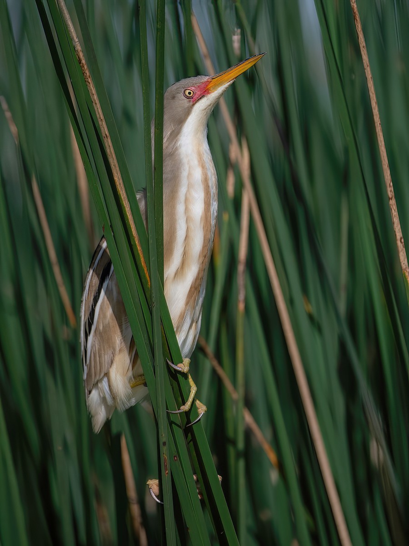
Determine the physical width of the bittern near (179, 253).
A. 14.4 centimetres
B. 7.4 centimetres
B. 7.4 centimetres
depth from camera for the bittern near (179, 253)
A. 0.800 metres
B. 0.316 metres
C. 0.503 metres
C. 0.503 metres
